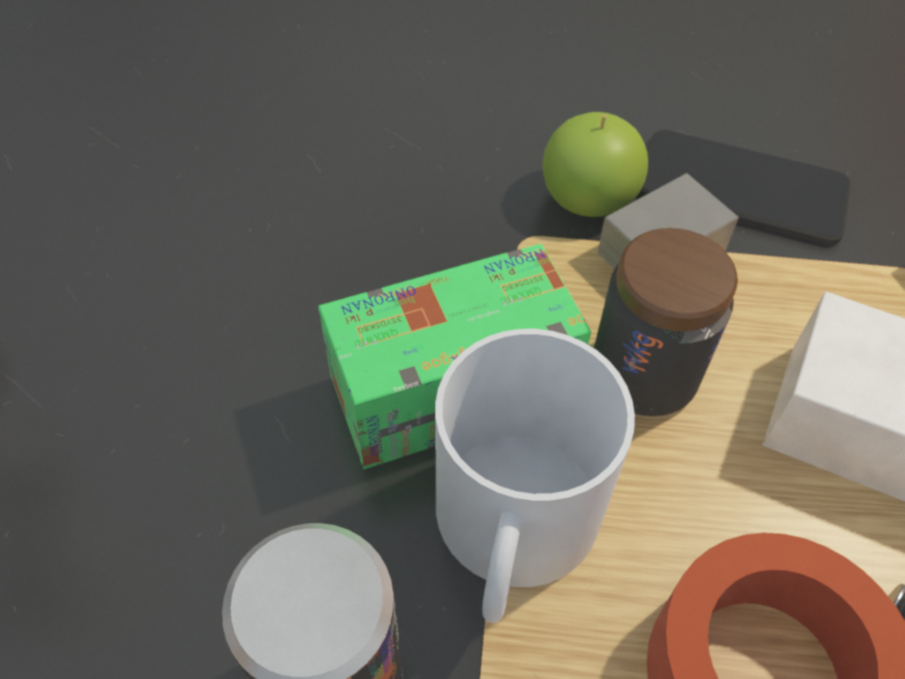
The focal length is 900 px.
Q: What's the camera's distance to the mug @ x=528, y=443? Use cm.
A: 51.9 cm
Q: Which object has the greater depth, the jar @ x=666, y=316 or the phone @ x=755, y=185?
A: the phone
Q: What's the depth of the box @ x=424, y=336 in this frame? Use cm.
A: 47.8 cm
